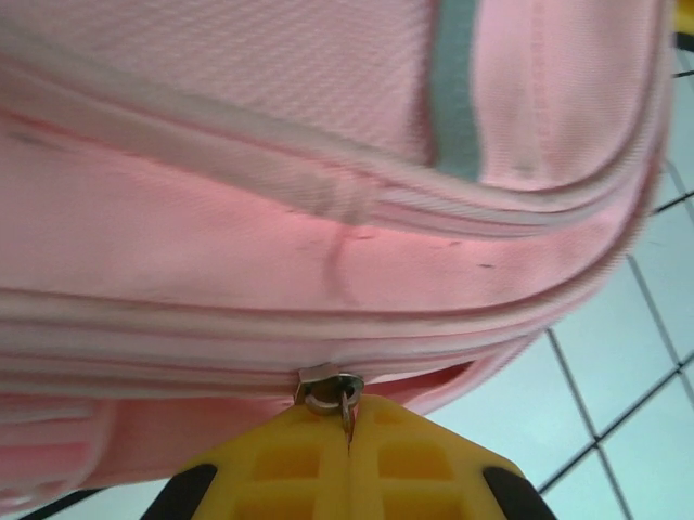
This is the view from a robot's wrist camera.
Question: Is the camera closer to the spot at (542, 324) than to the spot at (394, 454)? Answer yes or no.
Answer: no

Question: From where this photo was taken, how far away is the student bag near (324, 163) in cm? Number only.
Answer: 6.6

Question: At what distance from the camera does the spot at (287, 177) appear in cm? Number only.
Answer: 6.6

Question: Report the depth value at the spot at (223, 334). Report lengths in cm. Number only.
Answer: 7.2

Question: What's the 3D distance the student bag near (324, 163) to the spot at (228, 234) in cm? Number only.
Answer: 1.9

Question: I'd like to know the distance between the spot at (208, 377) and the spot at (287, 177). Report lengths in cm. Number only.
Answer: 4.0

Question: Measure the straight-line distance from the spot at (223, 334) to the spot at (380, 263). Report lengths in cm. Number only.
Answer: 3.0

